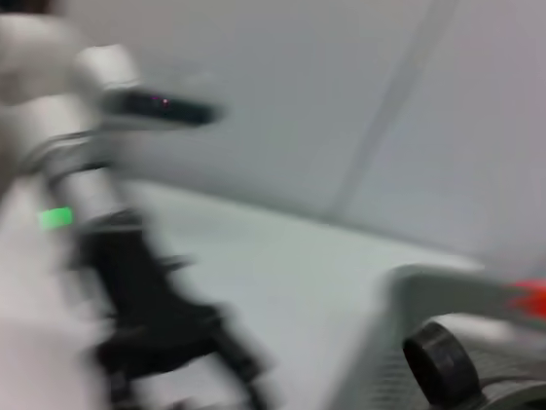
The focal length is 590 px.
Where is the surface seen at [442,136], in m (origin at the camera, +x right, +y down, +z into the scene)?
(0.201, -0.081, 0.704)

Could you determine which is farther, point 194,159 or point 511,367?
point 194,159

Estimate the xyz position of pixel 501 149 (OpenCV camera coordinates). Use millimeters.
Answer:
(271, -66, 706)

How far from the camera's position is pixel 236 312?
0.593 metres

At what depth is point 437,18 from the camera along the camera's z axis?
62.4cm

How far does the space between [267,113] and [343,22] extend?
13.9 cm

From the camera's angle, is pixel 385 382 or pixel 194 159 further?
pixel 194 159

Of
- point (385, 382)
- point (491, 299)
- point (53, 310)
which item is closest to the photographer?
point (385, 382)

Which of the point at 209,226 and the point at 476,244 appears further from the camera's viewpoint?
the point at 476,244

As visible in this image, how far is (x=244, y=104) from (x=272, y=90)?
0.127 feet

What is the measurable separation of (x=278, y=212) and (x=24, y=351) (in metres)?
0.345

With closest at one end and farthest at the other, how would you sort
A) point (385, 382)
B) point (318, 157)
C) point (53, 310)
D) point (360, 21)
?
point (385, 382), point (53, 310), point (360, 21), point (318, 157)

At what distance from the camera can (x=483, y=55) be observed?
0.642 m

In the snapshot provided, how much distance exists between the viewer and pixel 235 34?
655mm

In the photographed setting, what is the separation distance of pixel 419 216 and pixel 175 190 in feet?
1.044

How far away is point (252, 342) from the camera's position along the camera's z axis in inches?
22.36

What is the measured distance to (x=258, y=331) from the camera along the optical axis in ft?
1.907

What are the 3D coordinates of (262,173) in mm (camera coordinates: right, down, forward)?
(-14, -40, 760)

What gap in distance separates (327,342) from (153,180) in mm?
303

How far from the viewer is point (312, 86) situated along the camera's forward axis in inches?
26.83

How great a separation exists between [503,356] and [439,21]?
344 millimetres

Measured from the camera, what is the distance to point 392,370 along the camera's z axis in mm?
366

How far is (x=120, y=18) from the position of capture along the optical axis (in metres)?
0.664
